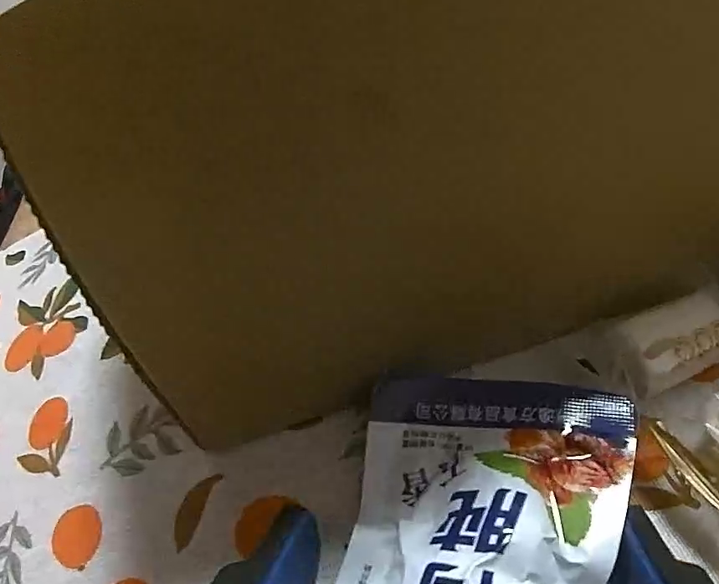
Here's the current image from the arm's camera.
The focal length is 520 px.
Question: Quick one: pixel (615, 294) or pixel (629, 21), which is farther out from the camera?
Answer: Pixel (615, 294)

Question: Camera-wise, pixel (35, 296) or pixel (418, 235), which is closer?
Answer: Pixel (418, 235)

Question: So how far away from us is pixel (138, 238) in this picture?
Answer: Around 8.7 cm

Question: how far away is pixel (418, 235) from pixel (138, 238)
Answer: Around 5.4 cm

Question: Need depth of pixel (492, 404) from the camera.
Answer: Around 11.3 cm

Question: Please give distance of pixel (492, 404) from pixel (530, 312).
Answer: Around 3.2 cm

